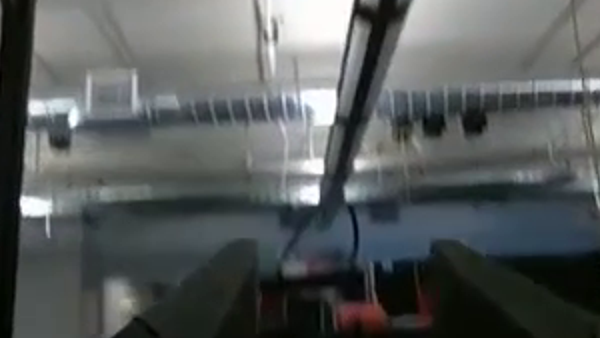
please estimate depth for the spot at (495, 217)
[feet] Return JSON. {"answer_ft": 16.7}
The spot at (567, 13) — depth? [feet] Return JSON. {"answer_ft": 11.3}
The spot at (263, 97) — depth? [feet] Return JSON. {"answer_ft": 13.0}
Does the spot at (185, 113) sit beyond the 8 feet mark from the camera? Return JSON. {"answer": true}
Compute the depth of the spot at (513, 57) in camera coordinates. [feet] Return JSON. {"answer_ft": 12.7}
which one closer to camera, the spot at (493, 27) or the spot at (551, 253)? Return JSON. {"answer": "spot at (493, 27)"}
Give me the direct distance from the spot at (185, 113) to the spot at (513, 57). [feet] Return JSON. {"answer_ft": 6.6}
